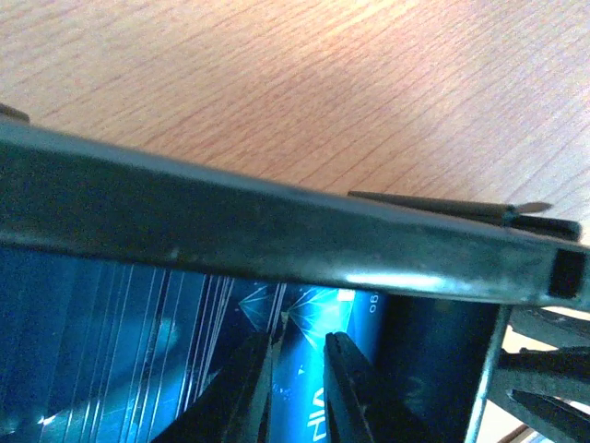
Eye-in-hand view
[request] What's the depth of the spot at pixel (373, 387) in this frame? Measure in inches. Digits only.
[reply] 2.5
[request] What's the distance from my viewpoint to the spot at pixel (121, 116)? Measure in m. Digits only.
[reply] 0.098
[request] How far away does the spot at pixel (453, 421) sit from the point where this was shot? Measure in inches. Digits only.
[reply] 3.8
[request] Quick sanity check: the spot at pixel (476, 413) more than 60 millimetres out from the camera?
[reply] yes
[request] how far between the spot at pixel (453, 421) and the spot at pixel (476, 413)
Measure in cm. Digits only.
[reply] 0.6
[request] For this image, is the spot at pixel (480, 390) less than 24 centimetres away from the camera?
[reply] yes
